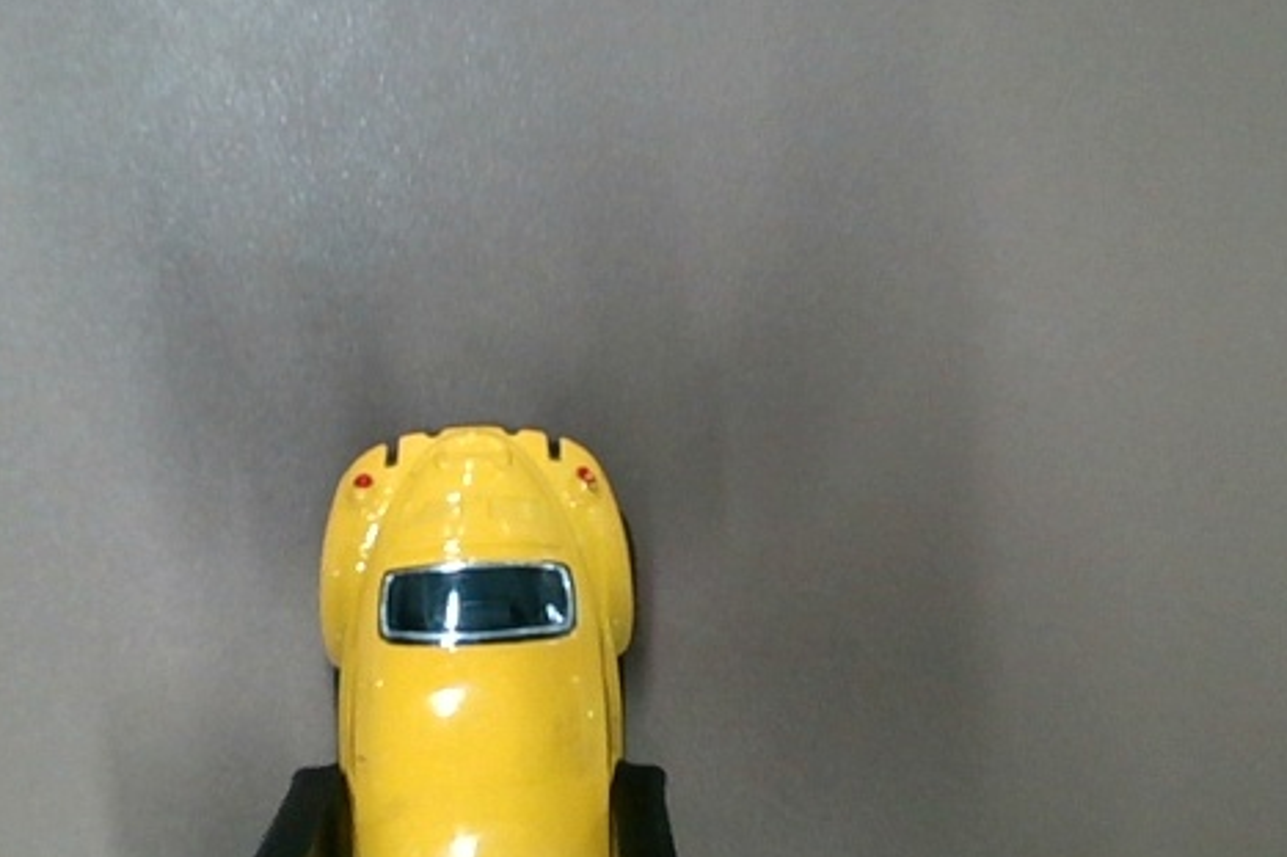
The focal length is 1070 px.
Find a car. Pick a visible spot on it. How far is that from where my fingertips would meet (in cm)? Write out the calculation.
Where the fingertips would meet: pixel (479, 817), depth ≈ 16.4 cm
Car: pixel (478, 577), depth ≈ 14.6 cm
Forward = object depth − fingertip depth = 14.6 − 16.4 = -1.8 cm
Right of the fingertips ≈ 0.1 cm
Down from the fingertips ≈ -3.9 cm
Total distance = √(forward² + right² + down²) = √((-1.8)² + 0.1² + (-3.9)²) = 4.3 cm
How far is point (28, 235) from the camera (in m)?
0.169
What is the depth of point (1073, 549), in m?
0.187
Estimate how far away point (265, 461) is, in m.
0.176
